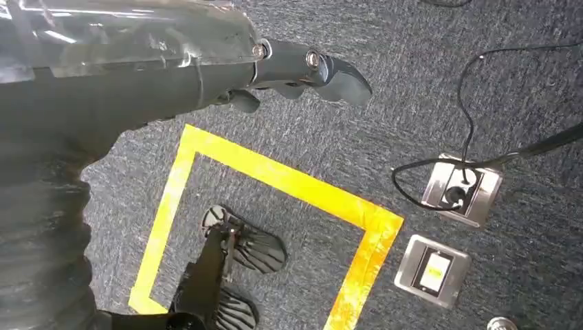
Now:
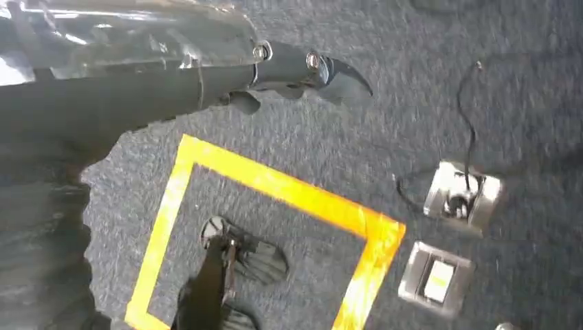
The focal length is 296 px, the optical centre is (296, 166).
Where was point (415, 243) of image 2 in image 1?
[412, 236]
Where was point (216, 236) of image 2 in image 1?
[217, 224]
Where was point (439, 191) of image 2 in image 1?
[437, 184]
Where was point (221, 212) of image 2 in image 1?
[221, 201]
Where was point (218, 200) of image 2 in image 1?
[219, 189]
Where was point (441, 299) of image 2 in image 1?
[436, 291]
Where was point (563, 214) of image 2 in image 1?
[561, 209]
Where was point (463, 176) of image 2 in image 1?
[460, 169]
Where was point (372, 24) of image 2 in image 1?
[374, 16]
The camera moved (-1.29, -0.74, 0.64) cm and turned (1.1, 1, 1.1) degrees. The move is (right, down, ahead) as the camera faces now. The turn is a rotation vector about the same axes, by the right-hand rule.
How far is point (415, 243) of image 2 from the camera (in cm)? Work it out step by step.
Same point in image 1: (412, 236)
Lens distortion: small
Corrected for the turn = (412, 236) rotated by (-1.1, -1, -1.1) degrees = (408, 239)
Disparity in x = 408 - 415 = -7 px, too small to triangulate
Estimated depth ≈ 60.2 cm
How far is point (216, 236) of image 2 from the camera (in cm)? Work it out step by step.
Same point in image 1: (217, 224)
Lens distortion: small
Corrected for the turn = (217, 224) rotated by (-1.1, -1, -1.1) degrees = (212, 232)
Disparity in x = 212 - 216 = -4 px, too small to triangulate
Estimated depth ≈ 70.3 cm
